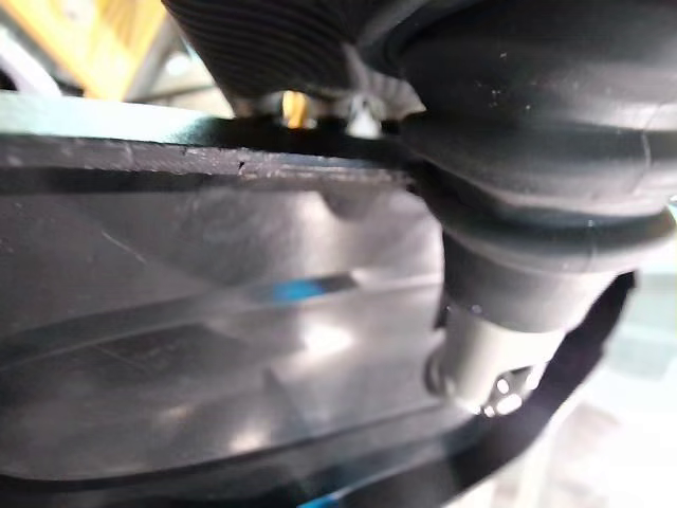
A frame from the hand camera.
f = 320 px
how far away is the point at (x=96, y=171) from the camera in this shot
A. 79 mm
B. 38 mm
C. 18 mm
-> A.
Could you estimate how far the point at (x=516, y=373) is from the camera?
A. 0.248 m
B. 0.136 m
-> B.
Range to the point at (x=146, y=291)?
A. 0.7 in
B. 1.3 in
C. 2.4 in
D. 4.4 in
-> D.
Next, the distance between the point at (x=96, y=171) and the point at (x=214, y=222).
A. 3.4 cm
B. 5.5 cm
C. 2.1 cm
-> A.
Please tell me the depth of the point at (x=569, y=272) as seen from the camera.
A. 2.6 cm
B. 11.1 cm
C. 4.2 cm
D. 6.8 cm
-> D.
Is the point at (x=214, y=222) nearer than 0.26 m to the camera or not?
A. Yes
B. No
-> A.
